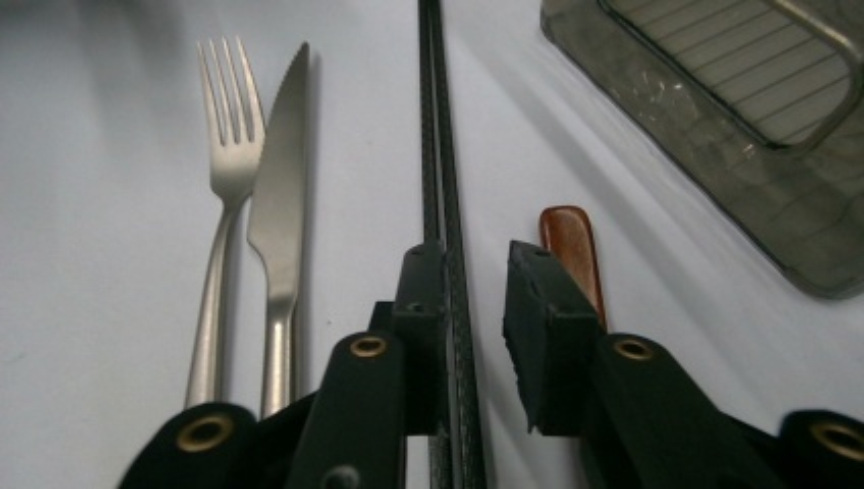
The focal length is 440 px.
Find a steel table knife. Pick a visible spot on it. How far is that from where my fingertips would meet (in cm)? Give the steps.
Where the fingertips would meet: pixel (466, 270), depth ≈ 11.2 cm
Steel table knife: pixel (278, 212), depth ≈ 16.1 cm
Ahead = object depth - fingertip depth = 16.1 - 11.2 = 4.9 cm
Right of the fingertips ≈ -6.5 cm
Down from the fingertips ≈ -1.8 cm
Total distance = √(ahead² + right² + down²) = √(4.9² + (-6.5)² + (-1.8)²) = 8.3 cm
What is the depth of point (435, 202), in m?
0.157
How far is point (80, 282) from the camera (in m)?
0.161
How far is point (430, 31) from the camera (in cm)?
19.7
